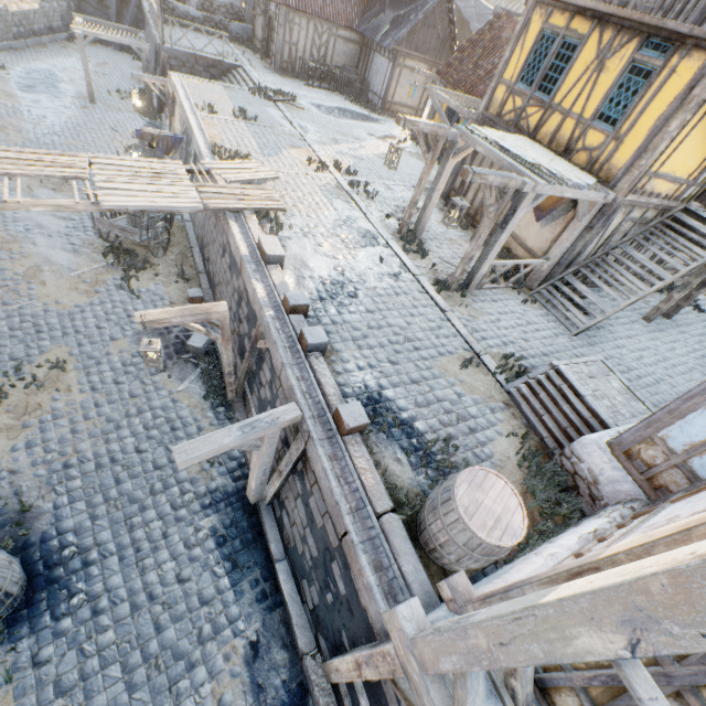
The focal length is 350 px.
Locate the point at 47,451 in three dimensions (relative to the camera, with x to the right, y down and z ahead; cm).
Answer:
(-620, 201, 717)

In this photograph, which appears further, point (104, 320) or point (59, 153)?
point (104, 320)

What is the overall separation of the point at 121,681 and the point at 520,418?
306 inches

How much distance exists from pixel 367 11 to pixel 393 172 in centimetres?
1423

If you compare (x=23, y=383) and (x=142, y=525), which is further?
(x=23, y=383)

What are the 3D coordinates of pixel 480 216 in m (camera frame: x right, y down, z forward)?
(4.53, -4.85, 12.56)

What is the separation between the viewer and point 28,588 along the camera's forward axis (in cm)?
577

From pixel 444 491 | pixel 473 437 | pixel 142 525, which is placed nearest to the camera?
pixel 444 491

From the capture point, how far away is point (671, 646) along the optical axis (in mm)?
1350

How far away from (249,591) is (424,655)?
469 centimetres

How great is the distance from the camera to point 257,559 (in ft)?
22.4

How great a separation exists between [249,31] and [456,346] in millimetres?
27877

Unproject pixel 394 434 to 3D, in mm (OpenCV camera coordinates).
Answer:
(679, 1331, 5797)

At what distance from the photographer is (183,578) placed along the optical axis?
6.35 m

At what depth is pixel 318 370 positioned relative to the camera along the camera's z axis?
606cm

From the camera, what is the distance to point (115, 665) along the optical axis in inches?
212

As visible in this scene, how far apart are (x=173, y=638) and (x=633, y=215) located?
1423cm

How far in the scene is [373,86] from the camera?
21.5 meters

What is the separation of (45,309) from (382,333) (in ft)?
29.7

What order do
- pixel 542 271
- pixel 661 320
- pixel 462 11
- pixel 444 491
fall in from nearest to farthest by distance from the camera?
pixel 444 491 → pixel 542 271 → pixel 661 320 → pixel 462 11

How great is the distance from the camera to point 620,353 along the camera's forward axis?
31.7 feet

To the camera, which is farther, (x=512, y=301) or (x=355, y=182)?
(x=355, y=182)

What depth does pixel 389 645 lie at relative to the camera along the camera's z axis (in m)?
3.40
